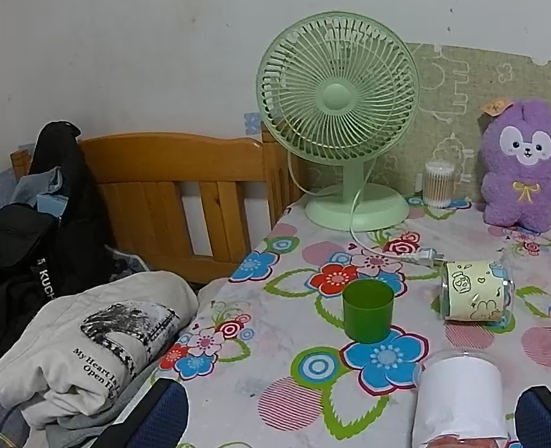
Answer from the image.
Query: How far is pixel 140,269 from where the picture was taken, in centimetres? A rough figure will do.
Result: 99
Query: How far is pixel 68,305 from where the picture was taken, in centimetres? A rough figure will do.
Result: 65
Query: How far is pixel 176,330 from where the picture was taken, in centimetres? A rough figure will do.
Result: 65
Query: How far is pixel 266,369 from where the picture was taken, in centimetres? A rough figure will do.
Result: 36
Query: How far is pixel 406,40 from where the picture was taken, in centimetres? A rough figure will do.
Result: 61
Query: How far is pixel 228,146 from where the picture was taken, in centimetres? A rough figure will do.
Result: 78
